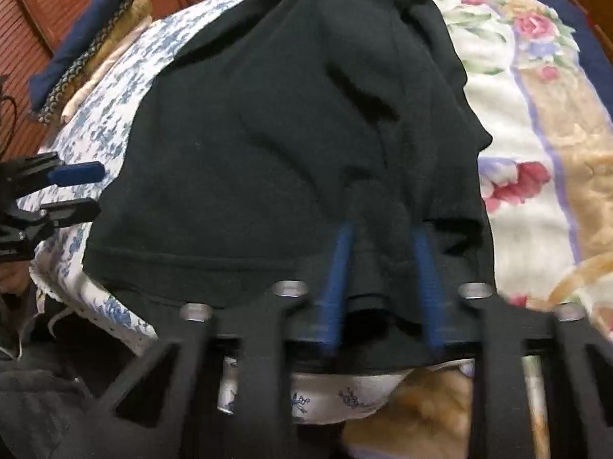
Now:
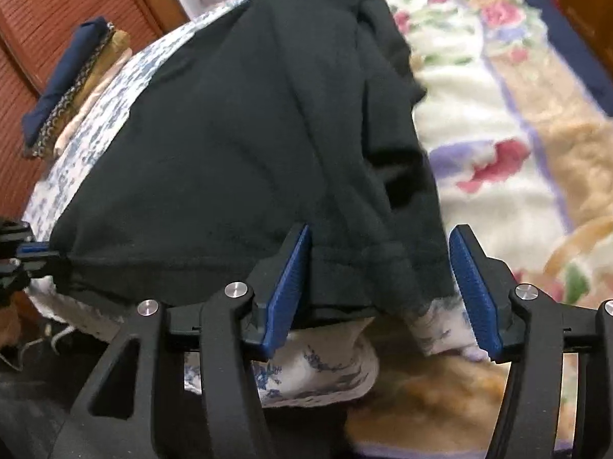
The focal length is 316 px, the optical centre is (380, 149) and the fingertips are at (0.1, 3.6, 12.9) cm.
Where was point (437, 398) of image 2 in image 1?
[432, 410]
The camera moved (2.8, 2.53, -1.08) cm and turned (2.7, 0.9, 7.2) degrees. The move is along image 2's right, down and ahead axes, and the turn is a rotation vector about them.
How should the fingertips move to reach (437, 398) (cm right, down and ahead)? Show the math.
In image 1: (432, 410)
Lens distortion: too large to triangulate
Depth by eye ≈ 25.1 cm
Right of the camera ≈ 6.1 cm
Down from the camera ≈ 26.3 cm
Offset = (right, down, depth) − fingertips = (6.1, 26.3, 25.1) − (0.1, 3.6, 12.9) = (6.0, 22.7, 12.2) cm
Between the fingers? no
